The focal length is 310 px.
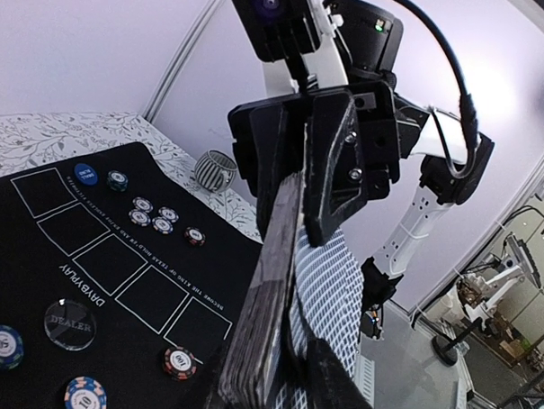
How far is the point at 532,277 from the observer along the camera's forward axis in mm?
584

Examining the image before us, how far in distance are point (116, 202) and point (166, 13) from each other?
1.704 ft

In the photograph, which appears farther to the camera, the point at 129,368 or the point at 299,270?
the point at 129,368

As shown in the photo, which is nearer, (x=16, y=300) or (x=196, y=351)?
(x=16, y=300)

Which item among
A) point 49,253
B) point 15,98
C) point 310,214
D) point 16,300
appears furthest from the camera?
point 15,98

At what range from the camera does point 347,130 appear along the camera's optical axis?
14.0cm

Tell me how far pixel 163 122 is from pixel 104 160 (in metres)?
0.419

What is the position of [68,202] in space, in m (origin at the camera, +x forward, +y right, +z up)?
(0.401, -0.312, 0.001)

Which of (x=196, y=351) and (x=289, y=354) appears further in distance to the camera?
(x=196, y=351)

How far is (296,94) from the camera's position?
16.8cm

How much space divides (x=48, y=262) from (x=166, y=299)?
0.552ft

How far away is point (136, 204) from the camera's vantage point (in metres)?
0.510

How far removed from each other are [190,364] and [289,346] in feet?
0.982

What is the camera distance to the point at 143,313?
349 millimetres

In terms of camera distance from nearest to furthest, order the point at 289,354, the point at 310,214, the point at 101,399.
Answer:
the point at 289,354 < the point at 310,214 < the point at 101,399

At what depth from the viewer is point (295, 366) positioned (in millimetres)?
78

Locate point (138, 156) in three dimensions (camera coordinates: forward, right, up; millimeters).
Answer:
(622, -293, 104)

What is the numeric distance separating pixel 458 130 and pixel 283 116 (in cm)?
30.1

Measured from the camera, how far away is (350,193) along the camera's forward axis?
159 millimetres

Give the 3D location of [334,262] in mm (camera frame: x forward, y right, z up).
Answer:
(122, 25, -24)

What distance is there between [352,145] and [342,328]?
8.9cm

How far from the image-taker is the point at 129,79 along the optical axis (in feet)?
2.368

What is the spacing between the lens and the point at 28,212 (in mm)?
326
